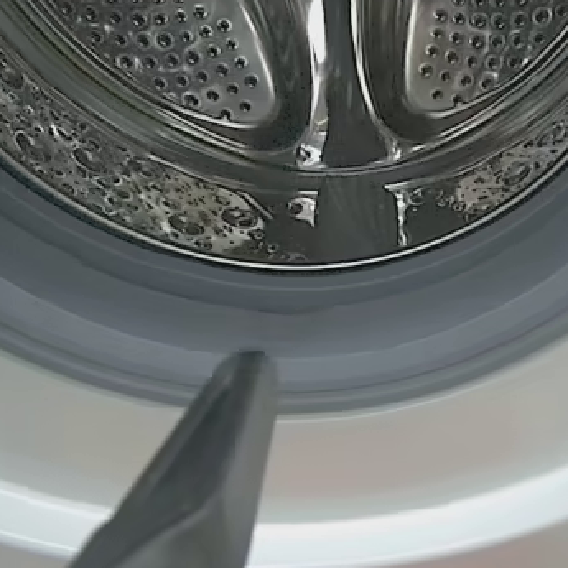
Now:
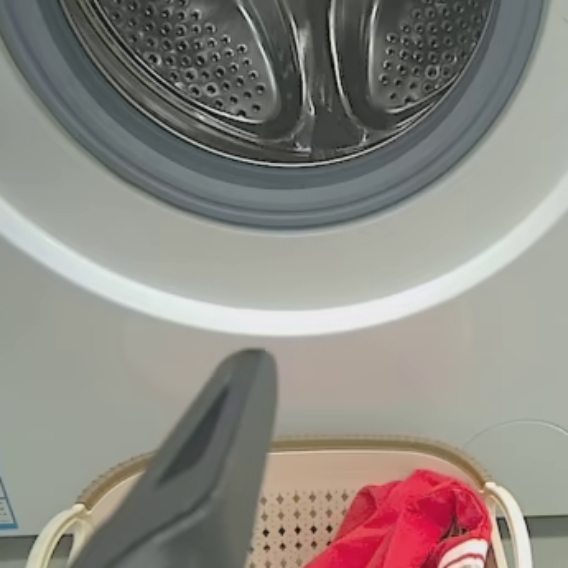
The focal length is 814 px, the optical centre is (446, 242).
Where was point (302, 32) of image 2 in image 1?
[310, 4]
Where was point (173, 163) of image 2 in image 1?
[84, 315]
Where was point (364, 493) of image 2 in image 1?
out of view
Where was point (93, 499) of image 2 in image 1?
out of view
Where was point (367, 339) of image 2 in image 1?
out of view
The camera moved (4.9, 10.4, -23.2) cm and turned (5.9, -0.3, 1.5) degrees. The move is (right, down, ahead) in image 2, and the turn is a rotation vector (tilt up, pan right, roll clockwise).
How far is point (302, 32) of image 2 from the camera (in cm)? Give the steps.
In image 1: (310, 4)
Lens distortion: small
With the camera's turn undone = (310, 4) rotated by (-5.9, 0.3, -1.5) degrees = (313, 96)
Parallax in y = 96 - 32 = 64 px
Pixels from centre = 96 - 242 = -146 px
Depth = (focal length · move down - pixels from centre · move ahead) / parallax = (814 · 10.4 - (-146) · (-23.2)) / 64 = (8465.6 - 3387.2) / 64 = 5078.4 / 64 = 79.3 cm
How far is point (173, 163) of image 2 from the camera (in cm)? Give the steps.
In image 1: (84, 315)
Lens distortion: small
With the camera's turn undone = (84, 315) rotated by (-5.9, 0.3, -1.5) degrees = (87, 410)
Parallax in y = 410 - 163 = 247 px
Pixels from centre = 410 - 242 = 168 px
Depth = (focal length · move down - pixels from centre · move ahead) / parallax = (814 · 10.4 - 168 · (-23.2)) / 247 = (8465.6 - (-3897.6)) / 247 = 12363.2 / 247 = 50.1 cm
